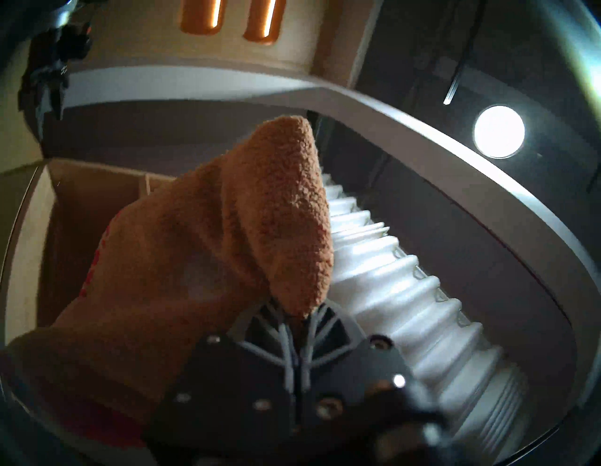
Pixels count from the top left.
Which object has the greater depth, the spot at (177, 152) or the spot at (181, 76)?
spot at (177, 152)
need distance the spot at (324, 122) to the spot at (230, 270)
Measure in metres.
3.08
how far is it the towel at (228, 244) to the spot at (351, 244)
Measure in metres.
1.74
